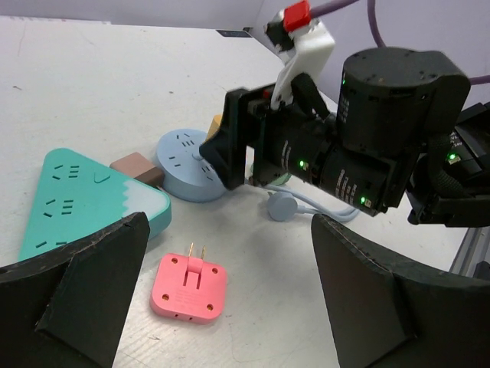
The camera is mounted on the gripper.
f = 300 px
In the camera view, does sliding the round blue power strip at pixel (191, 179) away from the teal triangular power strip at pixel (84, 195) mean moving it left or right?
right
In a Cartesian frame with y pointing up over the image, would subtracting the y of the pink plug from the y of the round blue power strip at pixel (191, 179) give a positive or negative number?
positive
Which of the teal triangular power strip at pixel (84, 195) or the pink plug would a wiper moving upward from the image's bottom border reach sooner?
the pink plug
Is a leftward move in the image the correct choice for getting from the pink plug to the teal triangular power strip at pixel (84, 195)?
yes
Would moving the gripper left in the camera's view bring it closer to the round blue power strip at pixel (191, 179)?
yes
